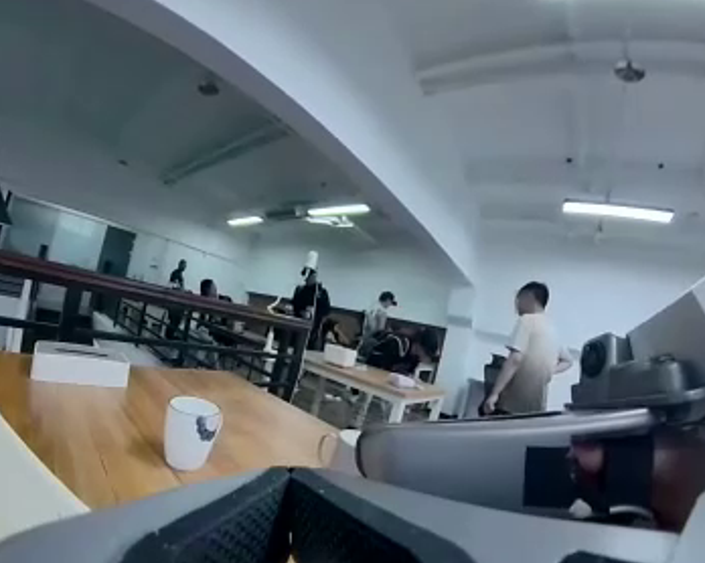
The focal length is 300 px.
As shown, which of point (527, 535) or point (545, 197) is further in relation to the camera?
point (545, 197)

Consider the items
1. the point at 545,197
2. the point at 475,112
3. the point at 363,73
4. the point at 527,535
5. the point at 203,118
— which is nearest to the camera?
the point at 527,535

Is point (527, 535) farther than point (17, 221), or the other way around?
point (17, 221)

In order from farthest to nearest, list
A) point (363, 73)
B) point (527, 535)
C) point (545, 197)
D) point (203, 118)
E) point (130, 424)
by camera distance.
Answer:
1. point (545, 197)
2. point (203, 118)
3. point (363, 73)
4. point (130, 424)
5. point (527, 535)

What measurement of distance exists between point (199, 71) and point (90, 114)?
2016 mm

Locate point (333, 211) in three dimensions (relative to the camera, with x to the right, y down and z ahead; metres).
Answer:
(-0.290, -1.131, 4.927)

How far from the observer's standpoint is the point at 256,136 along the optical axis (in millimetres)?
3811

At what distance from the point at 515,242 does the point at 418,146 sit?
2.60 metres

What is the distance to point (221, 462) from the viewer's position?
15.13 inches

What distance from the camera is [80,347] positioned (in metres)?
0.52

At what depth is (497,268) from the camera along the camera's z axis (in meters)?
4.63

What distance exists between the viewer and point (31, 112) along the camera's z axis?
2616 mm

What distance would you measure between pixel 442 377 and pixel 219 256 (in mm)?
4581

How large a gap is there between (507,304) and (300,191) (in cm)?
380.6

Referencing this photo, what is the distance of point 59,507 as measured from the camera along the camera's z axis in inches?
2.92

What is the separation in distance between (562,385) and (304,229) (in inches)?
195.59

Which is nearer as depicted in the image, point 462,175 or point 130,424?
point 130,424

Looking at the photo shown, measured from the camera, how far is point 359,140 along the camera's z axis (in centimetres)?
204.3

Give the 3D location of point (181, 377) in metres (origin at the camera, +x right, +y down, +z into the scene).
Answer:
(-0.475, 0.268, 0.736)

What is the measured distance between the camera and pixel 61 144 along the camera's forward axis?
334.1cm

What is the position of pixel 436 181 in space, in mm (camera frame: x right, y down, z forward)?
(904, -1061, 3252)

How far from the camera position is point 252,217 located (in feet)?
18.86

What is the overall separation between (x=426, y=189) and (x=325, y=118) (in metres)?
1.55
